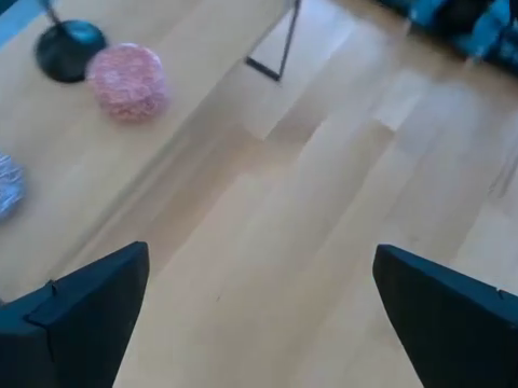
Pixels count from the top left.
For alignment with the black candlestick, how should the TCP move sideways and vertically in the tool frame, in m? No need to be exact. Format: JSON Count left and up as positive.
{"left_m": 0.15, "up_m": 0.08}
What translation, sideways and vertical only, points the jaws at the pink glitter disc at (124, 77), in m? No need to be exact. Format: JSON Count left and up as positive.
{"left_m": 0.09, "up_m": 0.05}
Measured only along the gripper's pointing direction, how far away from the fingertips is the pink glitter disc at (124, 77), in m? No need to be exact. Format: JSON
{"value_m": 0.20}
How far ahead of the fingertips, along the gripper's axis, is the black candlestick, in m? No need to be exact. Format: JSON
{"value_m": 0.25}
